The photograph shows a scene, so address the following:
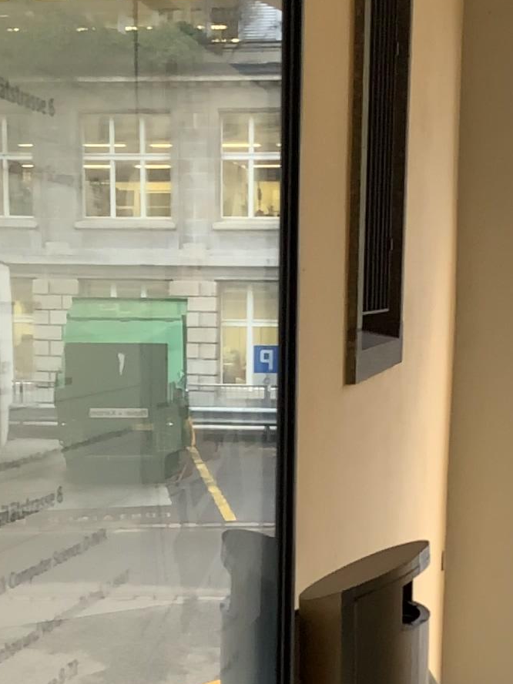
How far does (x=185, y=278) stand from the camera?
1.10 metres

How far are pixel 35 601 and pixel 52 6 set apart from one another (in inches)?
15.4

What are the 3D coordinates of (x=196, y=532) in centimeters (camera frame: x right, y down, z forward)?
(-6, 18, 116)

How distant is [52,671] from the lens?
2.68 feet

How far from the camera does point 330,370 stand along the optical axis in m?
1.95

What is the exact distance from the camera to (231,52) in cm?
124

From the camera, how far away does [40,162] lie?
0.80 metres

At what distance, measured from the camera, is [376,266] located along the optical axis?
2484 mm

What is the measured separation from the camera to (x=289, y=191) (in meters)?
1.68

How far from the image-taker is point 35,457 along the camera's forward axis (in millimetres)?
793

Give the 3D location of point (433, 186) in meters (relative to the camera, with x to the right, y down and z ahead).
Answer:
(0.41, -0.36, 2.82)

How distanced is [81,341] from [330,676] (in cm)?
91

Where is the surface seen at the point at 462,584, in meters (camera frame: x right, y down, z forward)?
(0.69, 0.81, 4.03)

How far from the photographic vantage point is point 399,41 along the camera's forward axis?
2601 mm
